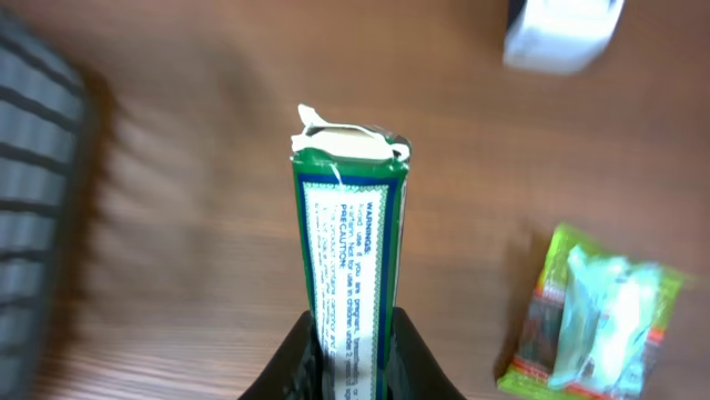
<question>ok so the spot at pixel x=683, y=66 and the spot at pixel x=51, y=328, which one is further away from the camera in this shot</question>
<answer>The farther one is the spot at pixel x=683, y=66.</answer>
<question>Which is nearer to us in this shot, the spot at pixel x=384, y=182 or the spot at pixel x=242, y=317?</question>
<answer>Looks like the spot at pixel x=384, y=182.</answer>
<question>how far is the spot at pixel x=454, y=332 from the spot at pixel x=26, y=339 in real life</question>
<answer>Best guess: 378 millimeters.</answer>
